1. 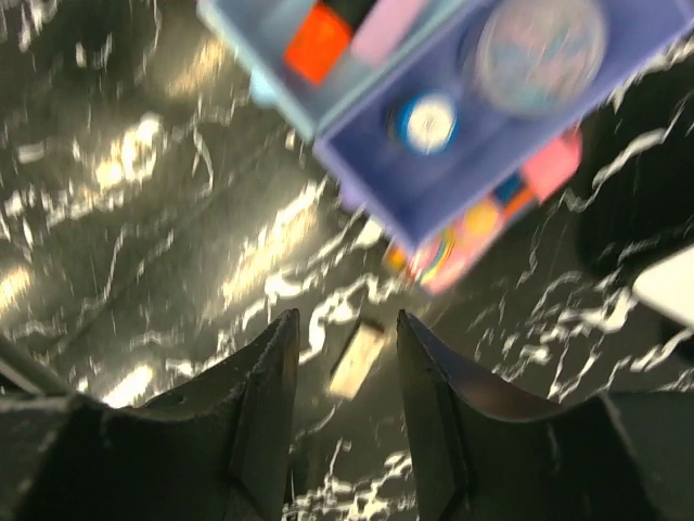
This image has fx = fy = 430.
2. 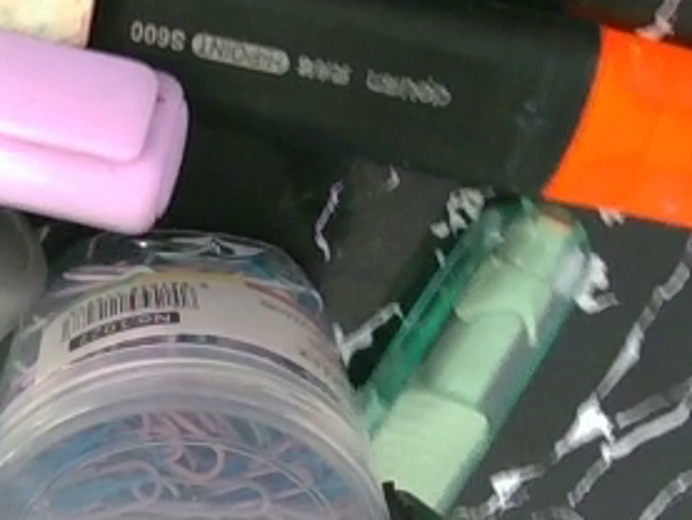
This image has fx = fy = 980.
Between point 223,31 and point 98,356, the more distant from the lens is point 223,31.
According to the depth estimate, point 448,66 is 0.151 m from the camera.
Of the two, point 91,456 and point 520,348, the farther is point 520,348.
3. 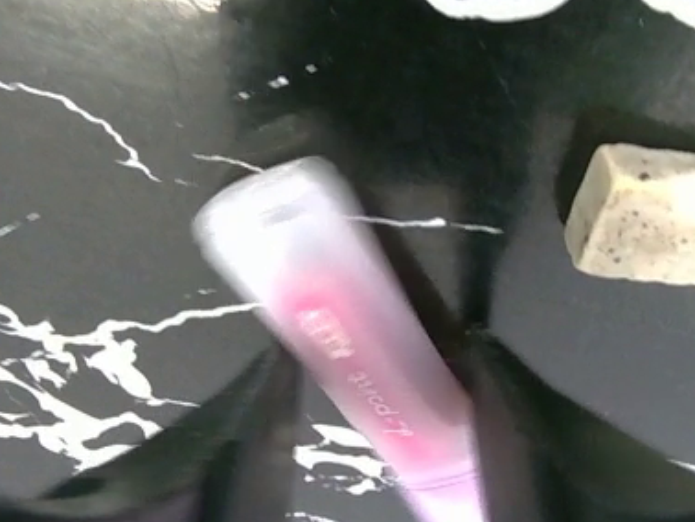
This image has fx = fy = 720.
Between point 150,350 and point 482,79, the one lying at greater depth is point 150,350.
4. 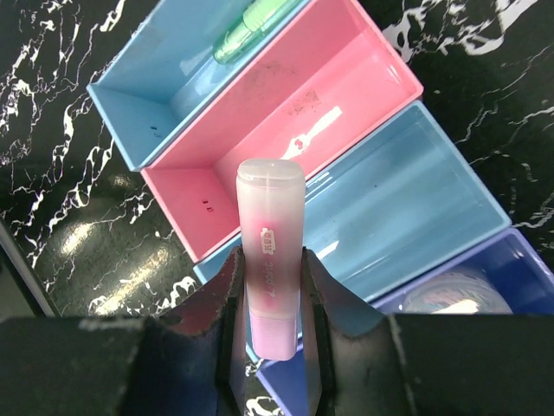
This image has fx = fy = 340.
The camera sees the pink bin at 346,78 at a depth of 0.238 m.
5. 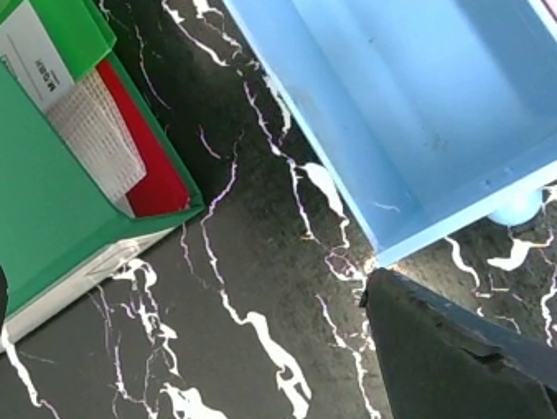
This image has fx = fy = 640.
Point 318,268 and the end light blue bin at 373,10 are 0.109 m apart.
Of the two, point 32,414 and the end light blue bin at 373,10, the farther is point 32,414.
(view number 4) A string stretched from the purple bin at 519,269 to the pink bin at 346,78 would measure 0.171 m.
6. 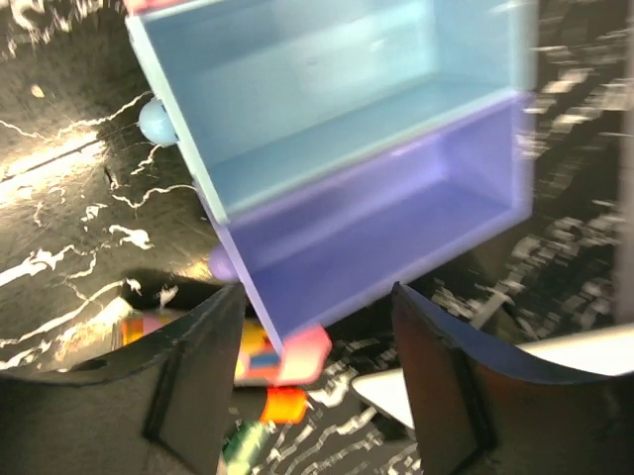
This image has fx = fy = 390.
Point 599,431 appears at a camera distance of 0.043 m.
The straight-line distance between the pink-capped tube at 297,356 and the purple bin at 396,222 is 0.108 m.
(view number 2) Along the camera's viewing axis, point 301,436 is 0.124 m out.
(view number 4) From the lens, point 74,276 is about 0.390 m away.
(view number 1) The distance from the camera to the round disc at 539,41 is 0.217 m.
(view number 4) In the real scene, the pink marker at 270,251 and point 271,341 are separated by 0.052 m, point to point.
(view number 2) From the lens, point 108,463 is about 0.122 m away.
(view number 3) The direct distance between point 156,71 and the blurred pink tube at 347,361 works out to 0.059 m.
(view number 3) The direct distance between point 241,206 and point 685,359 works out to 0.100 m.
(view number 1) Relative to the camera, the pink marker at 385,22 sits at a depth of 0.231 m.
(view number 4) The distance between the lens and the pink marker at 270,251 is 0.128 m.
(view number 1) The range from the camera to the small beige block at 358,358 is 0.307 m.
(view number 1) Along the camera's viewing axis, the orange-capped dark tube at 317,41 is 0.237 m out.
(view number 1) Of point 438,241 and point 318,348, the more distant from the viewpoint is point 318,348.
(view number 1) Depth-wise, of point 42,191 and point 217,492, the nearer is point 217,492.
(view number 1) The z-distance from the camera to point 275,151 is 0.275 m.
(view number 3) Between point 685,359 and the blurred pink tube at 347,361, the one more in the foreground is the blurred pink tube at 347,361.
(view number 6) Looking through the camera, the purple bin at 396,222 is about 0.257 m away.
